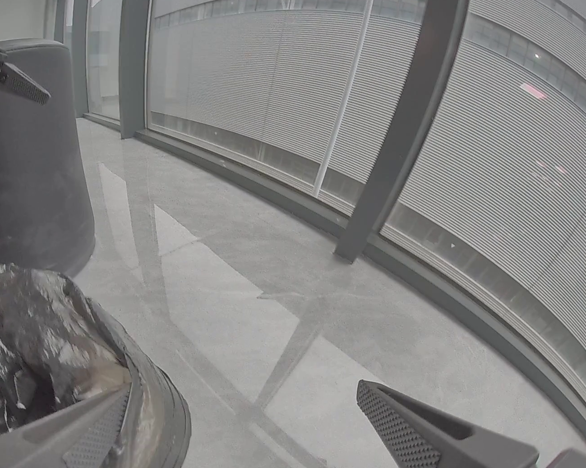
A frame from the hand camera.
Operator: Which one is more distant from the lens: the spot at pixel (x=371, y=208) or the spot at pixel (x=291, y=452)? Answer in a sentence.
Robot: My answer is the spot at pixel (x=371, y=208).
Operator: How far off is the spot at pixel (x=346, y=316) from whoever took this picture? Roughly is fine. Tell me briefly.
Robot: About 19 in.
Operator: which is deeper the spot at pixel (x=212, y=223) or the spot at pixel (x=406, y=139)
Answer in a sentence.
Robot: The spot at pixel (x=212, y=223) lies farther out.
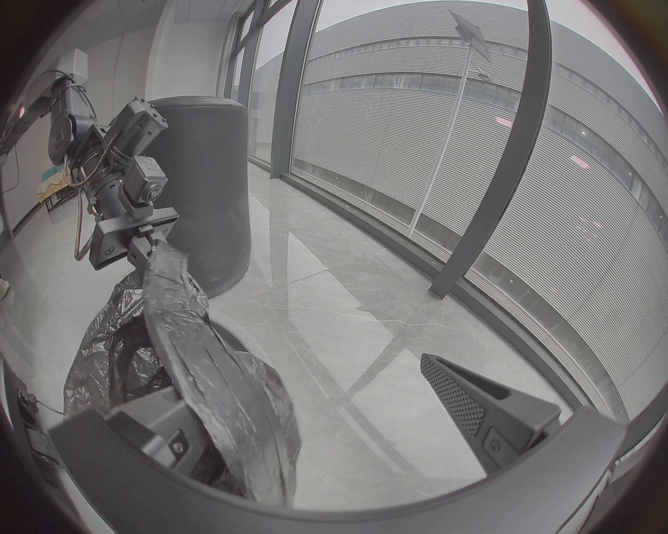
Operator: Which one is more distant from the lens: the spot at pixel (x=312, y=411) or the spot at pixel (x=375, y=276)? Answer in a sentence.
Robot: My answer is the spot at pixel (x=375, y=276).
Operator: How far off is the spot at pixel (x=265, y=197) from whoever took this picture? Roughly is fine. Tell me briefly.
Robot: About 41 in.
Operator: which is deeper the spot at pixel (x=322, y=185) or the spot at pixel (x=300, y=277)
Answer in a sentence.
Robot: The spot at pixel (x=322, y=185) lies farther out.
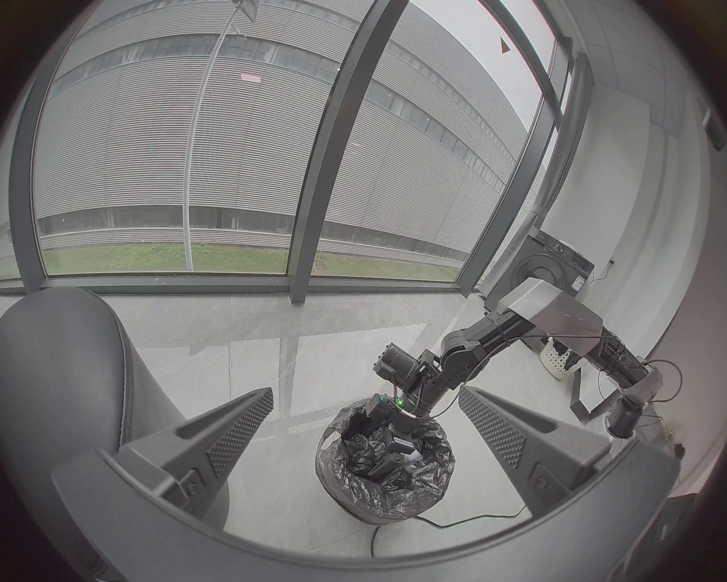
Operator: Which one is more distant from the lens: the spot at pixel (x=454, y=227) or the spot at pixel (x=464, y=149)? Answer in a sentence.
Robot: My answer is the spot at pixel (x=454, y=227).
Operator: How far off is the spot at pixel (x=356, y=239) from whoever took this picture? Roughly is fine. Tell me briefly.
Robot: About 39 in.
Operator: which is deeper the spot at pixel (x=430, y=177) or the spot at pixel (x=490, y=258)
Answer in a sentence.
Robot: The spot at pixel (x=490, y=258) lies farther out.
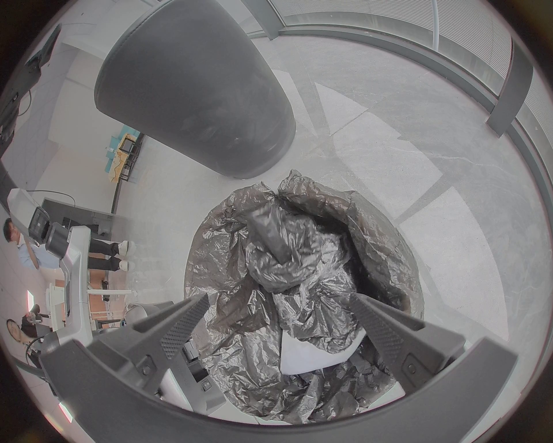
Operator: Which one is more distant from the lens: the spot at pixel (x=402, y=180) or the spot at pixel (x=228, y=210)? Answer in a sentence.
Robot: My answer is the spot at pixel (x=402, y=180).
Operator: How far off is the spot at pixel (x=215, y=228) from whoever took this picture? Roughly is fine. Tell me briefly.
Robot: About 6 in.
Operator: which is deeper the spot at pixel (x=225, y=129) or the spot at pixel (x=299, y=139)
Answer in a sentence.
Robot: The spot at pixel (x=299, y=139) lies farther out.
